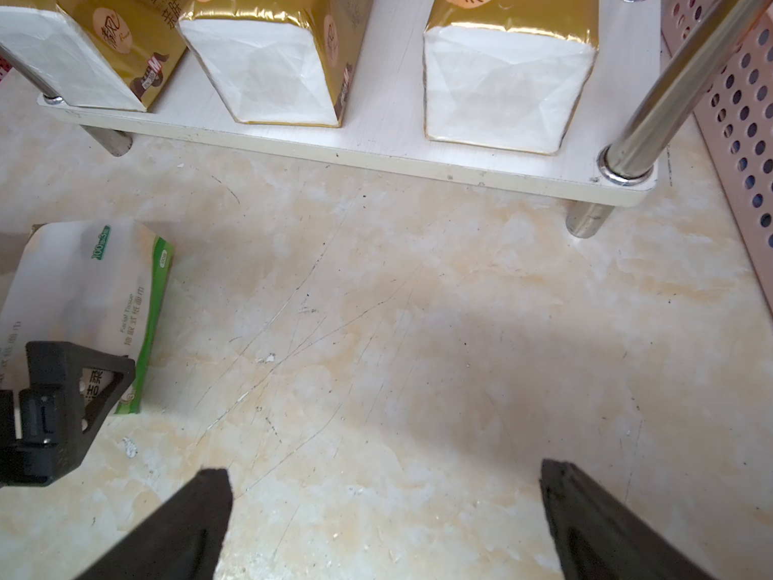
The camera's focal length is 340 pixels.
Gripper needs to go left or right to reach the pink basket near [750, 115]? Answer in a sentence.
Measured against the claw, the pink basket lies right.
What's the forward offset of the pink basket from the fingertips along the tool axis? Answer in a sentence.
Along where the gripper points, the separation between its tips and the pink basket is 20.9 centimetres.
